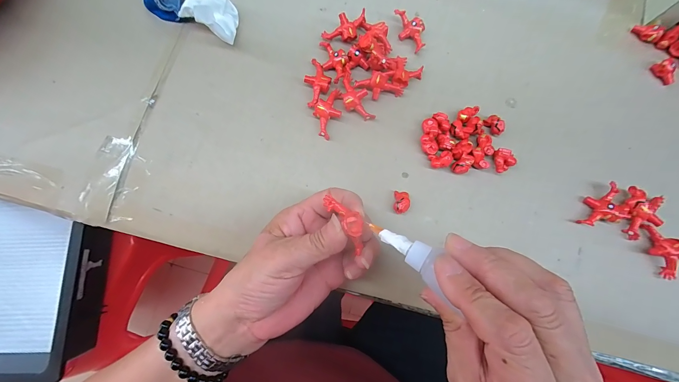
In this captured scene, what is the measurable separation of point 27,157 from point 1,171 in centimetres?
2.4

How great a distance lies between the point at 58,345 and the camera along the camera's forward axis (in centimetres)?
40.6

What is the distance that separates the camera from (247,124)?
28.5 centimetres

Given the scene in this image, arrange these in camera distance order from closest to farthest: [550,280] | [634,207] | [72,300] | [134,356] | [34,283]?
[550,280]
[134,356]
[634,207]
[72,300]
[34,283]

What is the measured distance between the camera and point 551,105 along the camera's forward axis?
29.3cm

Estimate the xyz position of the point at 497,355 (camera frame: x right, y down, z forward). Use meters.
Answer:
(0.069, 0.072, 0.127)

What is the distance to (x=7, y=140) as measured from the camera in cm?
27.9

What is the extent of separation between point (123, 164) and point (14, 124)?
0.121 m

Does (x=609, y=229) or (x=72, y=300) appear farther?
(x=72, y=300)

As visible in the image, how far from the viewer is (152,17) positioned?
0.305 meters

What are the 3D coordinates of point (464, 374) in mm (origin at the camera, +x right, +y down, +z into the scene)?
(67, 99, 157)

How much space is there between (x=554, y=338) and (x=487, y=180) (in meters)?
0.175

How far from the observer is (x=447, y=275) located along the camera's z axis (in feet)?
0.497

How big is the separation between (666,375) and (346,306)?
0.352 m

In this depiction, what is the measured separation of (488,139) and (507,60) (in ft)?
0.329

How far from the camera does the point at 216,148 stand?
28.0 cm

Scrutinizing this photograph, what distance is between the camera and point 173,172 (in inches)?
10.74

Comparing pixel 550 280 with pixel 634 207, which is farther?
pixel 634 207

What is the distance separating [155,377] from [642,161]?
0.468 meters

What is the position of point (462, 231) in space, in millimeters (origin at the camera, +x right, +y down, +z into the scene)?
(114, 38, 270)

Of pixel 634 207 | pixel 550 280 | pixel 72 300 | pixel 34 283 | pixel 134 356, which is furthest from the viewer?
pixel 34 283

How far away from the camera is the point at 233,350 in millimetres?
221

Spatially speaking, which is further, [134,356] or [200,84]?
[200,84]
